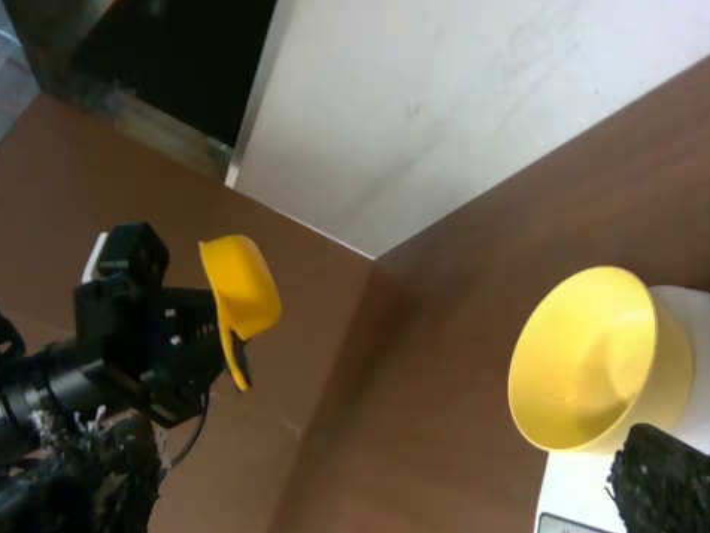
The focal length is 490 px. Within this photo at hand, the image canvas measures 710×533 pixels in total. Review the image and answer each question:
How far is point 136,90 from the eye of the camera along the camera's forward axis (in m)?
0.93

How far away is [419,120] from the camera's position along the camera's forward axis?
66.9 cm

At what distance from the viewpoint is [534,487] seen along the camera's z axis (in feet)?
1.24

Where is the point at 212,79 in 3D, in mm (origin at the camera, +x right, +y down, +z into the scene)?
(-228, -302, 801)

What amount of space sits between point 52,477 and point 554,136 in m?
0.63

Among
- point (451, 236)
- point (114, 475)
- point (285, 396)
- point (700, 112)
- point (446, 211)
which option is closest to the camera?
point (114, 475)

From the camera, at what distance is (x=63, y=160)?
102.2 centimetres

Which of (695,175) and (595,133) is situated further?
(595,133)

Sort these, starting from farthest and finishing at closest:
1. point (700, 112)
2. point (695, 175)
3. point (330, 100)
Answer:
point (330, 100) > point (700, 112) > point (695, 175)

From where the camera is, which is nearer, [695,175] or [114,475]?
[114,475]

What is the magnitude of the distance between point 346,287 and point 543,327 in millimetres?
806

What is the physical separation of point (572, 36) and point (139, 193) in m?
0.89

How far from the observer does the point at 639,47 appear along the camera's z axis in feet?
1.46

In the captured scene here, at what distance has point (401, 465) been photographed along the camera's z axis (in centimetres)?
59.2

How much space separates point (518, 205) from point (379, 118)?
235 mm

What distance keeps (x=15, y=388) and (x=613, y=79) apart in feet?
1.88

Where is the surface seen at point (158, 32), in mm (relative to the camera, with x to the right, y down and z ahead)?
(-295, -354, 753)

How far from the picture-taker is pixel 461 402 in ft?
1.76

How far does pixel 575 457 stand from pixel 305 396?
787mm

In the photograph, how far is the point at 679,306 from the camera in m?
0.28

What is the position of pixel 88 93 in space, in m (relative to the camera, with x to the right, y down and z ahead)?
(-0.537, -0.351, 1.020)

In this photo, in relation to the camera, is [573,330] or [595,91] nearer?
[573,330]

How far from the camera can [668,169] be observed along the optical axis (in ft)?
1.33
